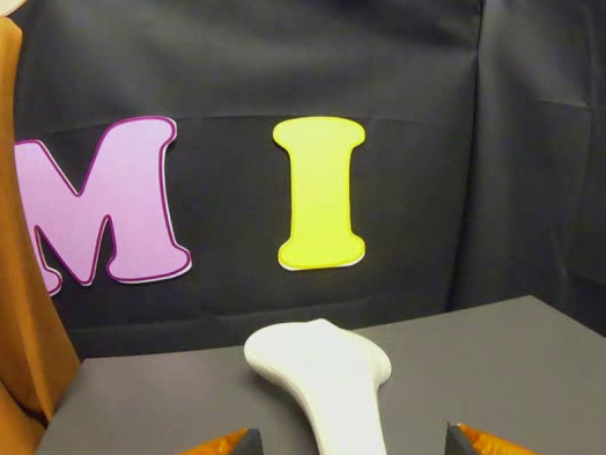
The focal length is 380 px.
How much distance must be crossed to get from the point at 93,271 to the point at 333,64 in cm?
63.9

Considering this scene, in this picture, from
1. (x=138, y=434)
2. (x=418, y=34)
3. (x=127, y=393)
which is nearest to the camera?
(x=138, y=434)

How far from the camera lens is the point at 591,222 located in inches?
23.31

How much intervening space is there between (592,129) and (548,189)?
7.32 inches

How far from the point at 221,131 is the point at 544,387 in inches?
25.58

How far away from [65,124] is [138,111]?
0.478 feet

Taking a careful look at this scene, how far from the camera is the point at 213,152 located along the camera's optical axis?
667mm

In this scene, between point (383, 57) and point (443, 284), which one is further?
point (443, 284)

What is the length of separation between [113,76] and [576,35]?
36.11 inches

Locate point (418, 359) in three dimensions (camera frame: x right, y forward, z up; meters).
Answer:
(0.095, 0.288, -0.126)

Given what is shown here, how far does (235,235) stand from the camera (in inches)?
28.10

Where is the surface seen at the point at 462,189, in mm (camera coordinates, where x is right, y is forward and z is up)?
(367, 829, 111)

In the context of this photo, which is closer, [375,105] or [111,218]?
[111,218]

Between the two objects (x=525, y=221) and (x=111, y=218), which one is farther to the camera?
(x=525, y=221)

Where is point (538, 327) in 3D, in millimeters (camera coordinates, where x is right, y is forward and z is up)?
(227, 304, -106)

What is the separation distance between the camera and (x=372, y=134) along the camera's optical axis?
743 millimetres

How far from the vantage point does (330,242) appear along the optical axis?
0.770 meters

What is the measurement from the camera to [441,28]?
2.360ft

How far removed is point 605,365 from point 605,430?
88 mm

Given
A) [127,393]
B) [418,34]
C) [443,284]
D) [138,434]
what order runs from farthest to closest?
[443,284] > [418,34] > [127,393] > [138,434]

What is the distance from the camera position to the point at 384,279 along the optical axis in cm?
82.7

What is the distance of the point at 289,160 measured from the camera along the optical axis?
71.0cm

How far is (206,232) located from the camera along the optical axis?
27.38 inches
